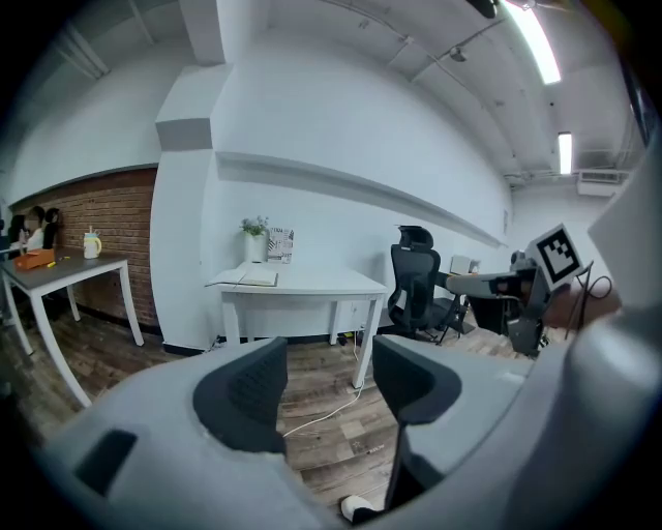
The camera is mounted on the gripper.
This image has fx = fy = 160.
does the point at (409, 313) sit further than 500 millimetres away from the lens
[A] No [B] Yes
B
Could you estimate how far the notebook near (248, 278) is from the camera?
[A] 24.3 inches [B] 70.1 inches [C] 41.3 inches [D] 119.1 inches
A
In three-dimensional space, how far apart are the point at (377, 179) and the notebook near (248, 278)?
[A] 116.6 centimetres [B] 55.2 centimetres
A
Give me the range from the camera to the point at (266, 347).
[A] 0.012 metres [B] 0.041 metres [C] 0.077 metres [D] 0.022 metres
C
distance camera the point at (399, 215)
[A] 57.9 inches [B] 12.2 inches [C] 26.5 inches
A
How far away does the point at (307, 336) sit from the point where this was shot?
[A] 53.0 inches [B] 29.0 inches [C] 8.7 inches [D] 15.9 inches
A
